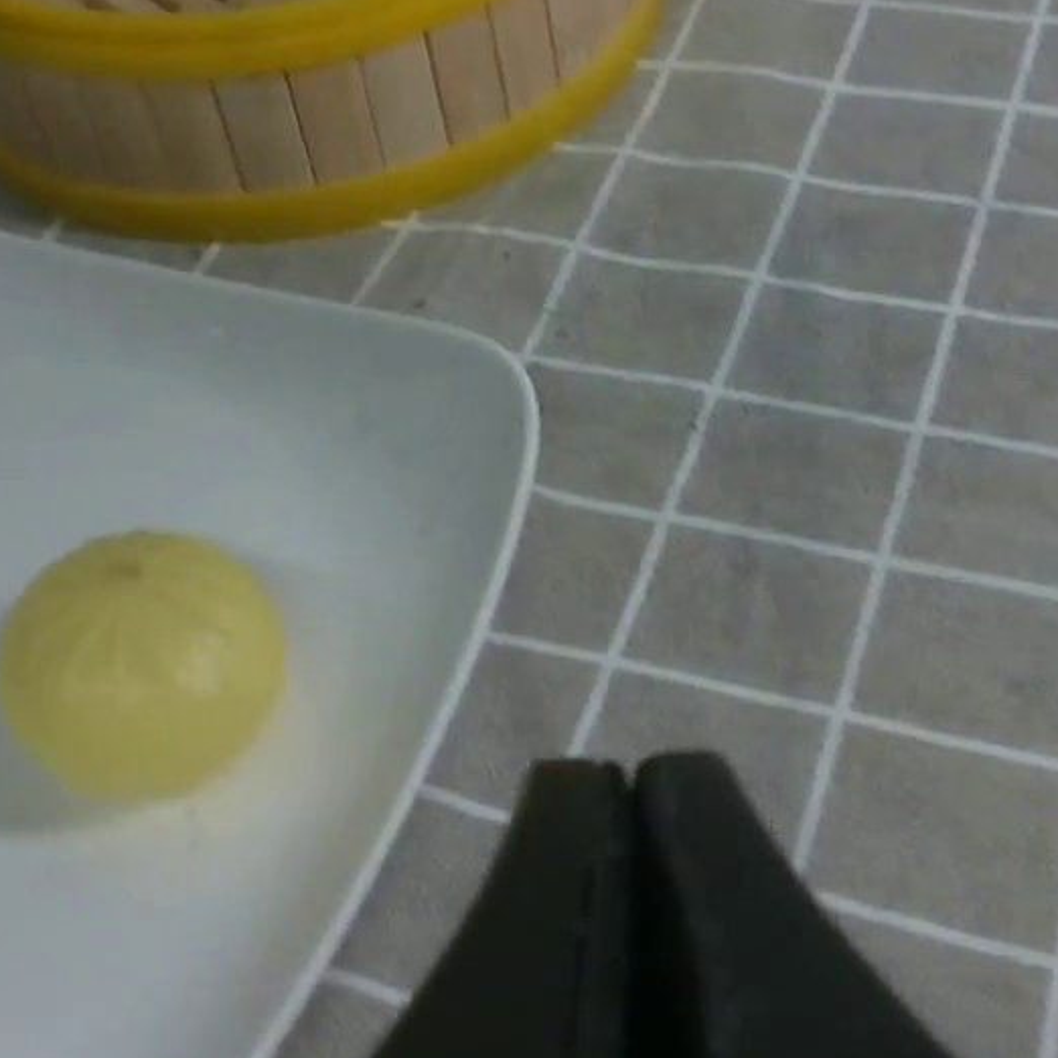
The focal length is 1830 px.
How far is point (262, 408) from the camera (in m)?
0.435
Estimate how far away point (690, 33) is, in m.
0.534
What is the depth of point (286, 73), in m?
0.452
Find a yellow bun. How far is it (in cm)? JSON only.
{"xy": [146, 631], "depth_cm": 34.7}
